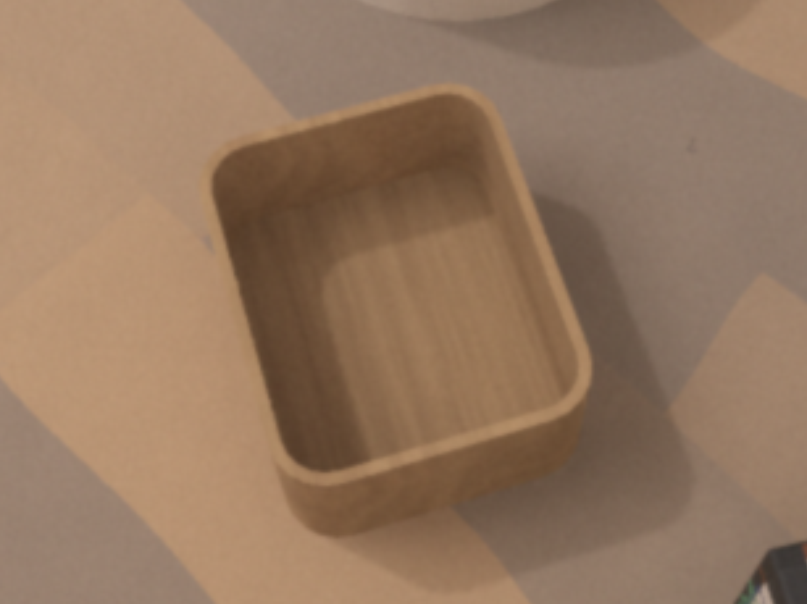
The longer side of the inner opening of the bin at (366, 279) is 69 millimeters.
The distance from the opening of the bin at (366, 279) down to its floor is 31 millimeters.
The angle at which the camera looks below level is 66°.
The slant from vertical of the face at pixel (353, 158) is 0°.
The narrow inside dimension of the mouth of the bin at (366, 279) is 56 millimeters.
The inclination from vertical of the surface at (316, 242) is 90°.
